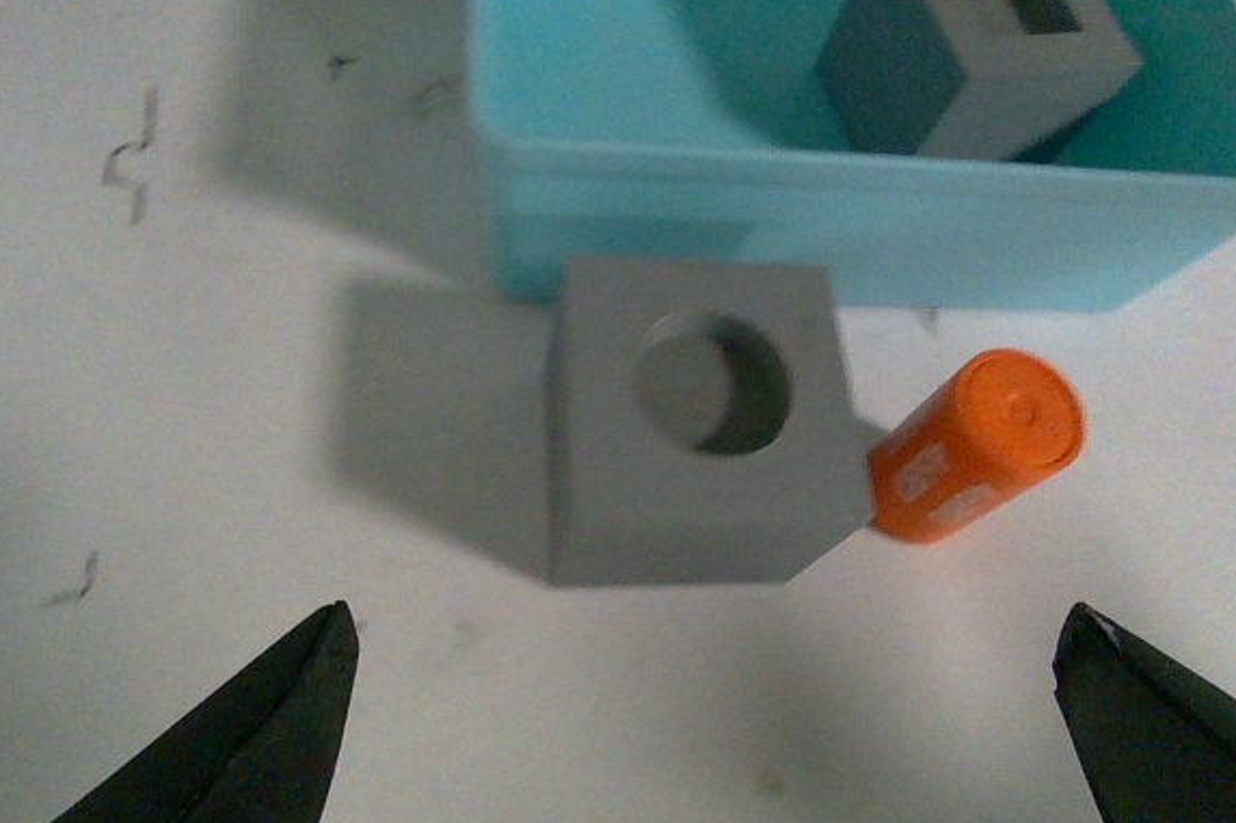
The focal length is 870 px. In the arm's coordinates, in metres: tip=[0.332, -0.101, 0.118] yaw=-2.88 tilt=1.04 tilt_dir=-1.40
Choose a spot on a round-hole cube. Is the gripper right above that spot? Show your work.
Round-hole cube: pixel (694, 422)
Going straight down, the gripper lands at: (525, 799)
Error right in the image: about 0.039 m
Error up in the image: about 0.103 m
Image right, in the arm's axes = (cos(yaw), sin(yaw)) = (cos(-2.88), sin(-2.88)) = (-0.966, -0.259)
Image up, in the arm's axes = (-sin(yaw), cos(yaw)) = (0.259, -0.966)
Move = error right * image right + error up * image up = 0.039 * (-0.966, -0.259) + 0.103 * (0.259, -0.966) = (-0.011, -0.110) m
Goal = tip + move = (0.332, -0.101) + (-0.011, -0.110) = (0.321, -0.211) m
Length of the move = sqrt((-0.011)^2 + (-0.110)^2) = 0.111 m
Lined up (within 0.02 m)? 0.111 >= 0.02, so no
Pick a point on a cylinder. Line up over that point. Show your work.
Cylinder: pixel (973, 443)
Going straight down, the gripper lands at: (525, 799)
Error right in the image: about 0.127 m
Error up in the image: about 0.100 m
Image right, in the arm's axes = (cos(yaw), sin(yaw)) = (cos(-2.88), sin(-2.88)) = (-0.966, -0.259)
Image up, in the arm's axes = (-sin(yaw), cos(yaw)) = (0.259, -0.966)
Move = error right * image right + error up * image up = 0.127 * (-0.966, -0.259) + 0.100 * (0.259, -0.966) = (-0.097, -0.129) m
Goal = tip + move = (0.332, -0.101) + (-0.097, -0.129) = (0.235, -0.230) m
Length of the move = sqrt((-0.097)^2 + (-0.129)^2) = 0.161 m
Lined up before the move (within 0.02 m)? 0.161 >= 0.02, so no
